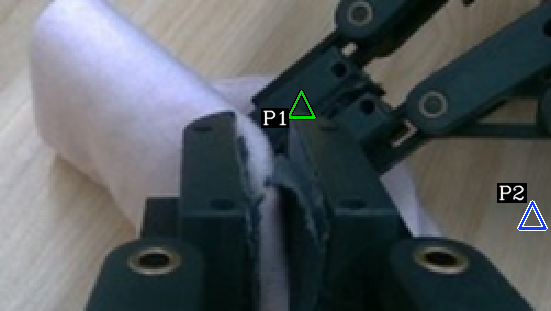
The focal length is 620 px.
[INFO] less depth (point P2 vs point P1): Point P1
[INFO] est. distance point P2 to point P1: 85 millimeters
